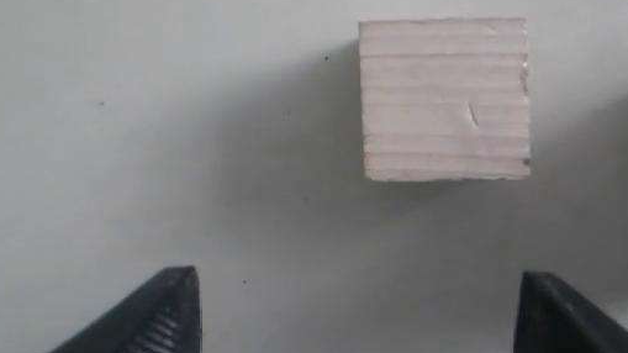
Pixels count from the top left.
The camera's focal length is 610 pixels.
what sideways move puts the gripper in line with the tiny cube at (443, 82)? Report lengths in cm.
2.4 centimeters to the right

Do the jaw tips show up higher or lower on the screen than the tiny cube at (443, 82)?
lower

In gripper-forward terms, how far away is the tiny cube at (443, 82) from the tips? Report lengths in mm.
about 76 millimeters

